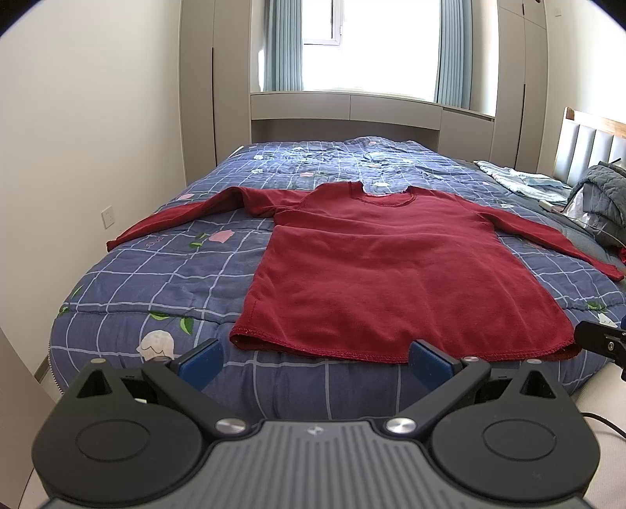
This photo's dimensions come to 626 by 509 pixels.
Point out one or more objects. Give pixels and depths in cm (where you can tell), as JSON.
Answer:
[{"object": "bed", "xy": [164, 274], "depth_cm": 35.8}, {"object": "padded headboard", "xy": [591, 145]}]

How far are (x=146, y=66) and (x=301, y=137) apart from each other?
4.205ft

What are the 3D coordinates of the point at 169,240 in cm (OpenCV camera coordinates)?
(-25.4, -5.1, 45.5)

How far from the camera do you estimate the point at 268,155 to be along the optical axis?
111.7cm

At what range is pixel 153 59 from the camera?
125.6 cm

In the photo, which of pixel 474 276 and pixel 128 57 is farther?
pixel 128 57

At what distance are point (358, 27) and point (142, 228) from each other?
2.563m

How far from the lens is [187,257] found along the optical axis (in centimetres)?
40.5

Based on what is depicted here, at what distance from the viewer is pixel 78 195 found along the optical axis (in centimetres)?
95.1

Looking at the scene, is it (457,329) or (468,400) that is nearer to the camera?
(468,400)

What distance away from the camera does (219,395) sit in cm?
23.3

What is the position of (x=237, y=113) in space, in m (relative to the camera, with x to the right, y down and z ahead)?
(-0.560, -1.118, 1.799)

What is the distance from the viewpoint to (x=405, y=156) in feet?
3.839

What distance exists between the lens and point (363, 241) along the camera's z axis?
42.3 centimetres

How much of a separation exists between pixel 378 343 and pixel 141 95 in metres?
1.852

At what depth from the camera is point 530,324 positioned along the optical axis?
0.851 ft

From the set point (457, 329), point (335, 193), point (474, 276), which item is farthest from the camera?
point (335, 193)

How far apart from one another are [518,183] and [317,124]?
4.850ft
